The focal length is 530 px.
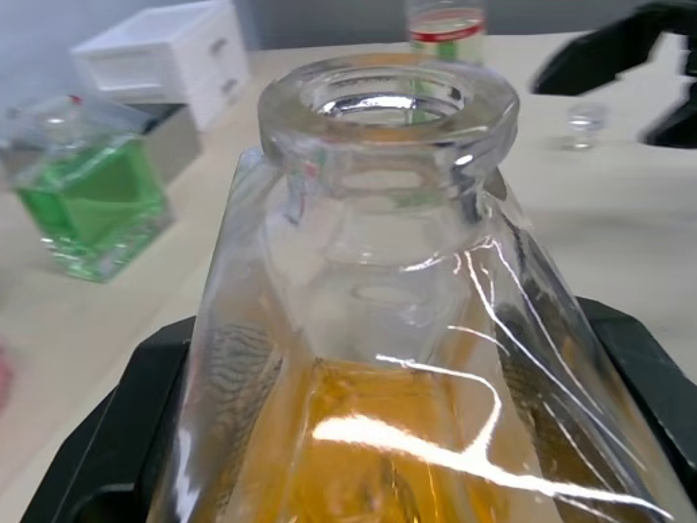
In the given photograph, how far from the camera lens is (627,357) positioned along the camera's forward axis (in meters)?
0.071

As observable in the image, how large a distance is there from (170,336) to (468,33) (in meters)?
0.426

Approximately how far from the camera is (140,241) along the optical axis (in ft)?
1.361

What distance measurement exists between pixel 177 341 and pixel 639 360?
6.1 centimetres

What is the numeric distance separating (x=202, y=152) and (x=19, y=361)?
0.277 metres

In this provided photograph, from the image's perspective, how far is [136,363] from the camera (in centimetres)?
7.0

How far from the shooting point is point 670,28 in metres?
0.254

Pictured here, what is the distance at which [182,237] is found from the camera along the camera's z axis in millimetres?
434

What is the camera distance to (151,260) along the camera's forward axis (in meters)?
0.414

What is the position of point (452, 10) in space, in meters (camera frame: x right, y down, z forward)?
(0.080, -0.195, 0.424)

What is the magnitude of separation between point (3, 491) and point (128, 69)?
0.438 metres

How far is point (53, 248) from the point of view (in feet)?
1.257

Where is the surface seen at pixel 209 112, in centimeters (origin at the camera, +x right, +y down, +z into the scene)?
(-15.5, -16.6, 59.7)

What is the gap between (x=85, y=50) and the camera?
557mm

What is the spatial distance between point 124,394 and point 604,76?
281 mm

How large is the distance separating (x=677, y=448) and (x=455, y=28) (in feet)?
1.390

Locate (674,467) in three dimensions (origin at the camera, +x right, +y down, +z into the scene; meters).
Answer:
(0.037, 0.023, 0.062)

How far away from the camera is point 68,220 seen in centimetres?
36.6
